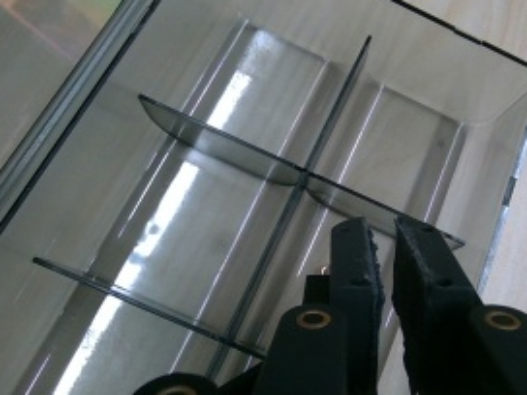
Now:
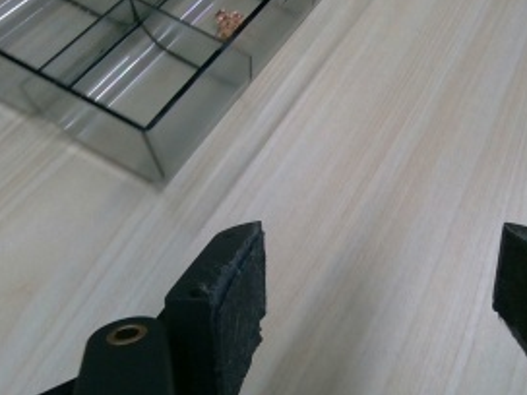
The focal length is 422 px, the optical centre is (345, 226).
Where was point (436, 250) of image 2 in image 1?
out of view
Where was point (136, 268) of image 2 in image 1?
out of view
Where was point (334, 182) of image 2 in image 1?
out of view
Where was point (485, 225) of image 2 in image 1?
out of view
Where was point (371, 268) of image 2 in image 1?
out of view
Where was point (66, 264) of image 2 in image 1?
out of view
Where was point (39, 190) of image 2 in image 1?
out of view
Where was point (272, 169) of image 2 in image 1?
out of view
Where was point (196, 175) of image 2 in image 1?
out of view
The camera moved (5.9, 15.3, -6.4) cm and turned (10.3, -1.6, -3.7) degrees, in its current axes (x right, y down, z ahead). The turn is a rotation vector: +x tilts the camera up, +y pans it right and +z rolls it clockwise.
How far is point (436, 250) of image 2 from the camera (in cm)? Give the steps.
In image 1: out of view, so can't triangulate
Depth by eye ~ 18.5 cm
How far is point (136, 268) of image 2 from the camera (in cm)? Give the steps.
In image 1: out of view, so can't triangulate
Depth by eye ~ 16.0 cm
